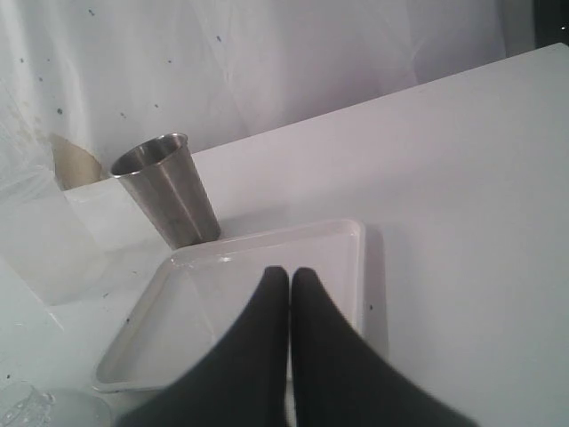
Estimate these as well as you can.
Operator: distance the spot at 351,261 and the spot at 562,93
[inches] Leave out the unit.
Robot: 13.3
Operator: I want to know how far the spot at 351,261 is from the camera. [inches] Leave out the unit.
Robot: 15.6
Operator: Determine whether the spot at 374,165 or the spot at 172,193 is closer to the camera.
Robot: spot at 172,193
Operator: Depth to the spot at 288,98, please. [inches] Leave out the unit.
Robot: 31.1
